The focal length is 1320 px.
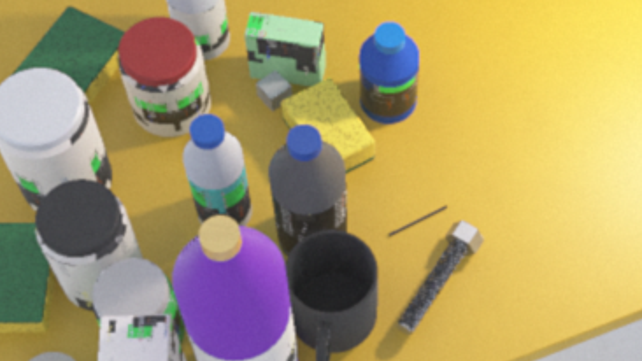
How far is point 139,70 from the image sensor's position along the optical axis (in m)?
1.294

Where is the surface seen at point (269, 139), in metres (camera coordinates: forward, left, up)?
(1.384, 0.053, 0.043)

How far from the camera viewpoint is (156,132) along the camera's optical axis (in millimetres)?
1378

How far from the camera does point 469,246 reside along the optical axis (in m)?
1.293

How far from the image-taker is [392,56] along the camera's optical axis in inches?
51.12

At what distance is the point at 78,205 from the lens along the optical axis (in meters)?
1.200

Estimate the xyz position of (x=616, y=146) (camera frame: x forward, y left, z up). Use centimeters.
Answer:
(136.7, -31.1, 3.6)

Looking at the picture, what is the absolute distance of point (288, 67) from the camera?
1.385 metres

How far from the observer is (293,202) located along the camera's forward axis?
1196 mm

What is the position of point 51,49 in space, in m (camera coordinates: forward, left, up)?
(1.404, 0.275, 0.135)

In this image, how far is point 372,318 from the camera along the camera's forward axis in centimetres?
125.4

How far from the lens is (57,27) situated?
1417 mm
